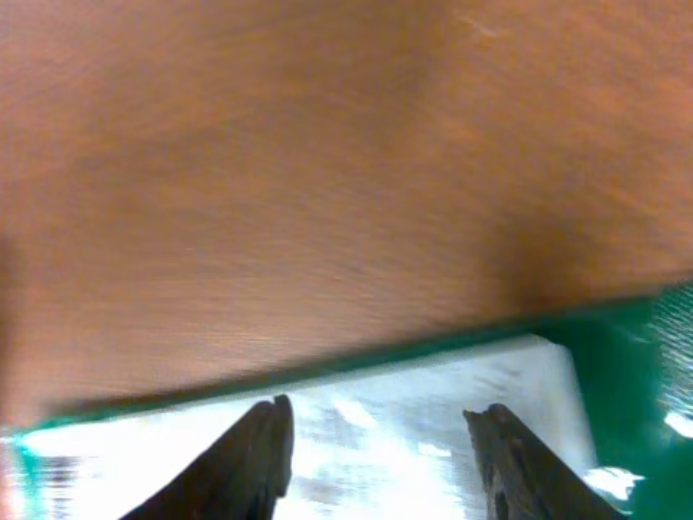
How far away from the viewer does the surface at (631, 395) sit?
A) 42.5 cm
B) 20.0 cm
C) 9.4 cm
C) 9.4 cm

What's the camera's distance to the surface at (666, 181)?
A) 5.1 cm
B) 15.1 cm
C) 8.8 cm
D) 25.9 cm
C) 8.8 cm

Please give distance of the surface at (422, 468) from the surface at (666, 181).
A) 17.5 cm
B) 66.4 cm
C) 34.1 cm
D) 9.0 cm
D) 9.0 cm

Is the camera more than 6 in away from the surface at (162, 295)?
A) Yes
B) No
A) Yes

